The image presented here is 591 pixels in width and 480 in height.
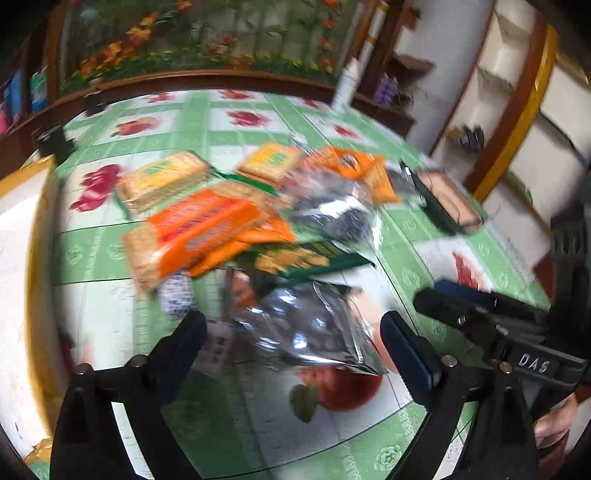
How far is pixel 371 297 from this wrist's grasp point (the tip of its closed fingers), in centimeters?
7.7

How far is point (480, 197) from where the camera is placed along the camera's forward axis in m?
0.94

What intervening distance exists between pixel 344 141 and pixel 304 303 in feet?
1.18

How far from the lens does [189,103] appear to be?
1.248ft

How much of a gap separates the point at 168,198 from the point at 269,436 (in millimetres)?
207

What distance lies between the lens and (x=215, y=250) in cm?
14.8

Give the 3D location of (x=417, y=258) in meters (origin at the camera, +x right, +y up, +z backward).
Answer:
(0.134, -0.011, -0.220)

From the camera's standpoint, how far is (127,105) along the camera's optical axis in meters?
0.35

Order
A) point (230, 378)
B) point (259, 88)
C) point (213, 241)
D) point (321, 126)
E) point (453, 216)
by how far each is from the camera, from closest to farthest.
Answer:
point (230, 378) < point (213, 241) < point (453, 216) < point (321, 126) < point (259, 88)

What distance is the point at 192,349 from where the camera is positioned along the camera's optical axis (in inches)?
3.41

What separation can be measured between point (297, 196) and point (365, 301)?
104 mm

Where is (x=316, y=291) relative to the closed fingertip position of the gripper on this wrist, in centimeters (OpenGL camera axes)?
(1.4, 0.9, -0.4)

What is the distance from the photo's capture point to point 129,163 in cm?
21.3

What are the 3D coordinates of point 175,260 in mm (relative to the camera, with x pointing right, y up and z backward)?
(-70, -7, -121)

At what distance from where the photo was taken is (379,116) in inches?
48.72

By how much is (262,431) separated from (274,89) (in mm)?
1407

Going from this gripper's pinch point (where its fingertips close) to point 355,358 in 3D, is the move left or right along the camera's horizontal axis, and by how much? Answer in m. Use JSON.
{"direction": "right", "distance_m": 0.035}

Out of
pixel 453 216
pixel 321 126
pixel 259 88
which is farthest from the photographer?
pixel 259 88

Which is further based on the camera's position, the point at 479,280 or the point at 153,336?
the point at 479,280

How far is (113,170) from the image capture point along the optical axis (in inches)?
7.81

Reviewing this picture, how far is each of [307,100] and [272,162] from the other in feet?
1.58

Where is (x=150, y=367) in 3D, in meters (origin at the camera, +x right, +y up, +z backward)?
(-0.052, -0.043, -0.061)

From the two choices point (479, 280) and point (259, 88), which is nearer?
point (479, 280)

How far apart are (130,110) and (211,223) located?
46.3cm

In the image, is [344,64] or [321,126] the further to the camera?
[344,64]

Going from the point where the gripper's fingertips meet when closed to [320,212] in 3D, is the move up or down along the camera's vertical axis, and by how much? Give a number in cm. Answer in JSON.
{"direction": "up", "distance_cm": 6.4}

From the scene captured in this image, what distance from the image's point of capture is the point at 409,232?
0.809ft
